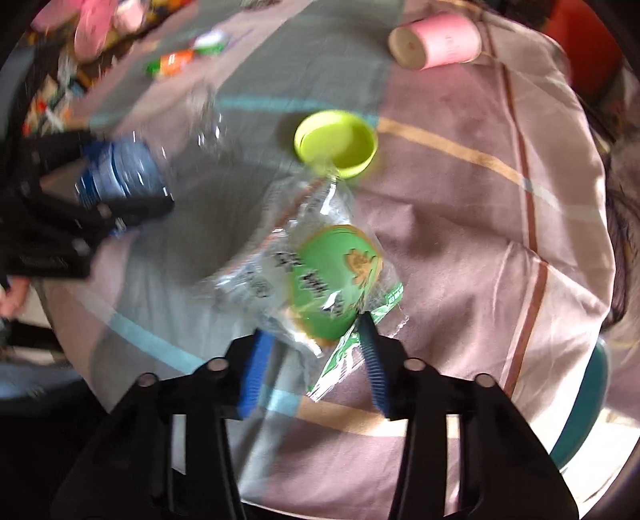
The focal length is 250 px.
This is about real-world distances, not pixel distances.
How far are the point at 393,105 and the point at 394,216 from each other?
10.6cm

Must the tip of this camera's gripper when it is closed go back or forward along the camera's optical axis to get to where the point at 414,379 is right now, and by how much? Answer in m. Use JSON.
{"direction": "back", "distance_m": 0.062}

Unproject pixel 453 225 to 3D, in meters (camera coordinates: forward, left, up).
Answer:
(0.137, -0.086, 0.021)

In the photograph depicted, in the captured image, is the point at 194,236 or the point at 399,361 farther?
the point at 194,236

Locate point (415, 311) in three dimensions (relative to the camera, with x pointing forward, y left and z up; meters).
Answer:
(0.133, -0.057, -0.031)

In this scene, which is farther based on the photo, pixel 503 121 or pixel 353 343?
pixel 503 121

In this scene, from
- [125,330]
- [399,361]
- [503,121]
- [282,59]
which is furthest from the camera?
[282,59]

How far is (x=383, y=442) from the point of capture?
0.373ft

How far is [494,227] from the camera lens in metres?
0.138

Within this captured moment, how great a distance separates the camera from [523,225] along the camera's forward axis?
13.8 centimetres

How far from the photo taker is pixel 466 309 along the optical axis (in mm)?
129

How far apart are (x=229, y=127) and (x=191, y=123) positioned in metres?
0.043

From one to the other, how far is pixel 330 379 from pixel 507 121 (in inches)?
10.96

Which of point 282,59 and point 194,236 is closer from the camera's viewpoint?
point 194,236

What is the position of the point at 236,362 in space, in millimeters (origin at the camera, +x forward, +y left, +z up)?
(79, 29, -37)

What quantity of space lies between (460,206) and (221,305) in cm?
16.9

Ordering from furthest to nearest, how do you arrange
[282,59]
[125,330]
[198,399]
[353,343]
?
[282,59] → [125,330] → [353,343] → [198,399]

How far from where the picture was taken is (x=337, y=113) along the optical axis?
16.1 cm

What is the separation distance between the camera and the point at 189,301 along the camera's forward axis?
14.1cm

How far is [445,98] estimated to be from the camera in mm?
171

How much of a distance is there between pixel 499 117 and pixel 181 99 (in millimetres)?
322

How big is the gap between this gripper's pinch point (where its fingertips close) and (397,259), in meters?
0.059

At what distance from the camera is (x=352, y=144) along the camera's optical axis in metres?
0.160

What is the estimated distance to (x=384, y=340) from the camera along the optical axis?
93 mm

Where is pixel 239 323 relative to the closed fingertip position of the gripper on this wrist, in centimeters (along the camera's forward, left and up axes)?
(0.8, 4.7, -0.2)

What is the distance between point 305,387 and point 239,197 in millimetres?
124

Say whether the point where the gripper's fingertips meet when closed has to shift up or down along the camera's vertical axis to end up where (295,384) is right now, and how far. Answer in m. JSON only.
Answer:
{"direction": "down", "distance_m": 0.036}
